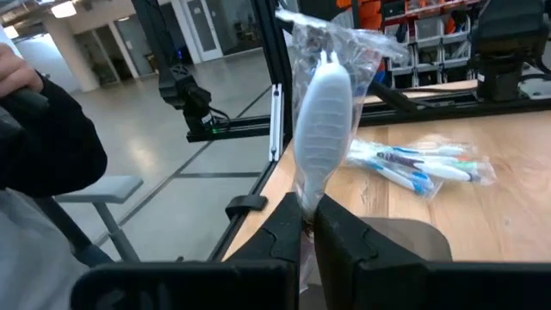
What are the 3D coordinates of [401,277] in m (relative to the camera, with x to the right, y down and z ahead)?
(0.018, 0.018, 0.041)

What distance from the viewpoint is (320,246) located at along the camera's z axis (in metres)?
0.085

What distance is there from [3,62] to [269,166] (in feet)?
1.291

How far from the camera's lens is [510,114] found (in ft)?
1.424

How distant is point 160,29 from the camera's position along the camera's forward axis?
564 mm

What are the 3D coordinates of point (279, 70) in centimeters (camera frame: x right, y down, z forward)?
(0.5, -16.0, 51.7)

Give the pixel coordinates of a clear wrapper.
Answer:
(323, 121)

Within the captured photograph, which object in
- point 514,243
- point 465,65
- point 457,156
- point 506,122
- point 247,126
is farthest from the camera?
point 465,65

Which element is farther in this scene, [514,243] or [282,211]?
[514,243]

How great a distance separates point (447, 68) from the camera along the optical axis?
1.800 meters

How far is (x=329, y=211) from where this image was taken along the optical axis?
86mm

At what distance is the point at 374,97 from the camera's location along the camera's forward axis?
57.1 centimetres

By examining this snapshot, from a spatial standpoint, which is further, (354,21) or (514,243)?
(354,21)

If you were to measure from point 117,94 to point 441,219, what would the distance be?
233.64 inches

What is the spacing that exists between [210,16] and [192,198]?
4397 mm

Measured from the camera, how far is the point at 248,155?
2.372m

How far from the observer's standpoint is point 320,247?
8.5 cm

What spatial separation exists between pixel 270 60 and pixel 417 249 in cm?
41.5
